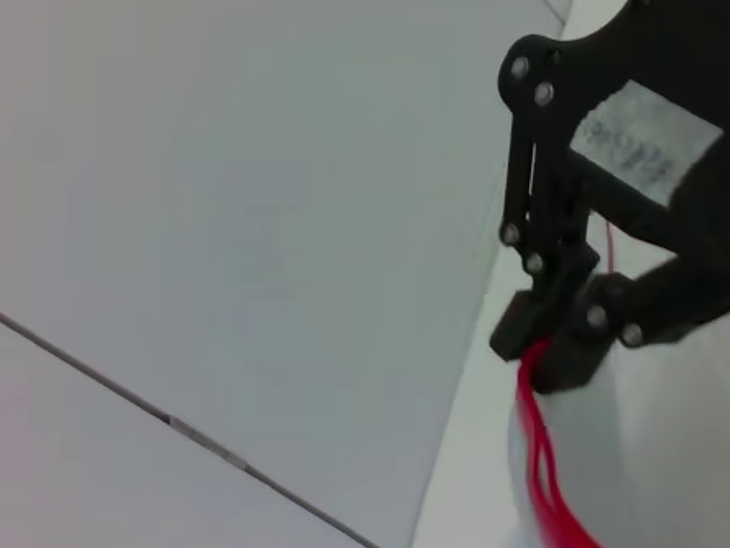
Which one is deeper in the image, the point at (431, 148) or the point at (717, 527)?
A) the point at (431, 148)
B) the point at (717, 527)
A
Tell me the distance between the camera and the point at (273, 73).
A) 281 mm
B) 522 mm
B
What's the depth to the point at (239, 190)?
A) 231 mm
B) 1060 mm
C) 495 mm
C
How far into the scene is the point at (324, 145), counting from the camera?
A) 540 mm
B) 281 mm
A
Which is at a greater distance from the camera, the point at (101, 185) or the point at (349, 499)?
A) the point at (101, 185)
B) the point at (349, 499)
B
